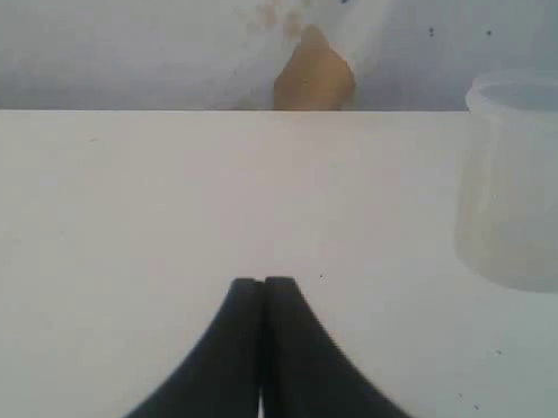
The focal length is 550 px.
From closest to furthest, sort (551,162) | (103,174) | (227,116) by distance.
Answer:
(551,162) < (103,174) < (227,116)

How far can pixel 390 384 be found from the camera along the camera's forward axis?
1.148ft

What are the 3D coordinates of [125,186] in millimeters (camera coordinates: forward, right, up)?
(540, -151, 22)

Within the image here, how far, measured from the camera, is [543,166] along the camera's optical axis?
0.369 metres

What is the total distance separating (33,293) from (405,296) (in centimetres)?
27.2

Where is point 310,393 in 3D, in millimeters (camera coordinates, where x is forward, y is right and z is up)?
(76, 4, -24)

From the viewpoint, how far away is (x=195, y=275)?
1.409ft

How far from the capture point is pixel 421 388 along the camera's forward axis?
0.348 meters

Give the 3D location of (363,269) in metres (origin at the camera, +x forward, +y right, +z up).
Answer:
(0.441, 0.065, -0.047)

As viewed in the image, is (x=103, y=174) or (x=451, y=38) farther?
(x=451, y=38)

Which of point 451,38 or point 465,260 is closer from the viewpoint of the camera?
point 465,260

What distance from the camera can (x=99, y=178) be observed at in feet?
1.810

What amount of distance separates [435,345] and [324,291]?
8.4 centimetres

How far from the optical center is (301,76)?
0.732 m

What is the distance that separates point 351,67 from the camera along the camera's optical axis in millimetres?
728

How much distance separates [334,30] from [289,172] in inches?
9.44

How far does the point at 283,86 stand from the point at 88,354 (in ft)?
1.558

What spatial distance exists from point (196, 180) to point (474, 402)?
1.045 ft

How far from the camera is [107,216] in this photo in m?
0.494

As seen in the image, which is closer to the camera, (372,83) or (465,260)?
(465,260)

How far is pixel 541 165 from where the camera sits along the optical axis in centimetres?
36.9

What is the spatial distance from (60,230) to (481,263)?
1.127ft

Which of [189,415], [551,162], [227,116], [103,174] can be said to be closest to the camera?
[189,415]
